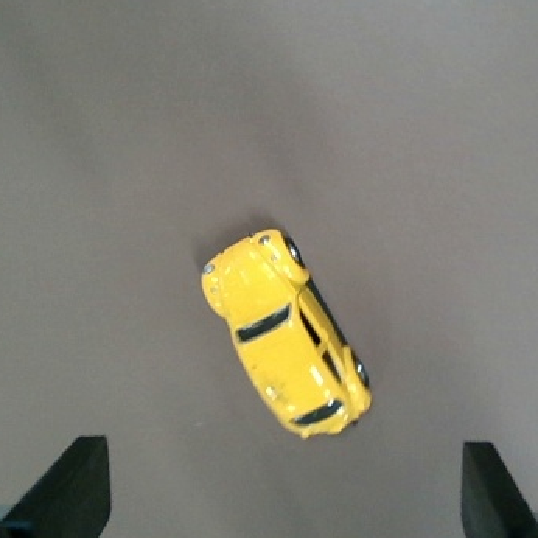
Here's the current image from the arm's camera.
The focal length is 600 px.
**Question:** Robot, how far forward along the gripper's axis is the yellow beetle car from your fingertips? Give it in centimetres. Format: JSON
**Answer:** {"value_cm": 10.7}

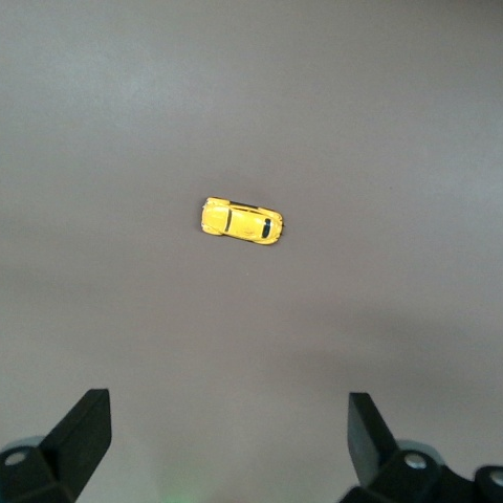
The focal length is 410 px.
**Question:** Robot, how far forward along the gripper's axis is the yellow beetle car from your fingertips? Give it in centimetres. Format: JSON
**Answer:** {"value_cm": 36.8}

